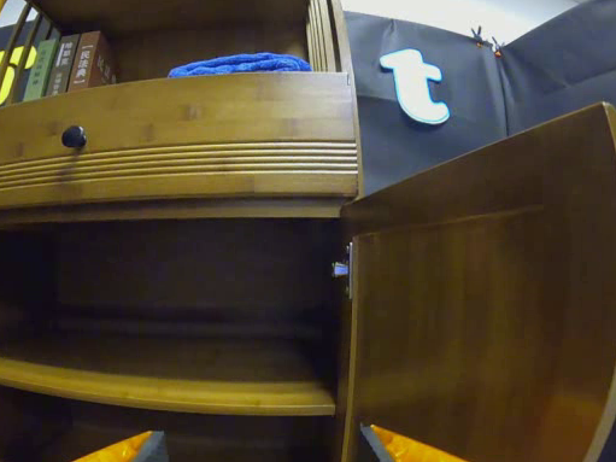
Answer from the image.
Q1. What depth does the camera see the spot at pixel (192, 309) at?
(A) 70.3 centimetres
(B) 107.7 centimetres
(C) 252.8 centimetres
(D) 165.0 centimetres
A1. A

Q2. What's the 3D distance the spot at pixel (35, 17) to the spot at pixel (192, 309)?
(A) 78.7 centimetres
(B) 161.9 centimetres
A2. A

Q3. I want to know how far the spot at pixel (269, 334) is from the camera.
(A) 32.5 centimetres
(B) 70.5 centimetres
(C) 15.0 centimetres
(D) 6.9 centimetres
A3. B

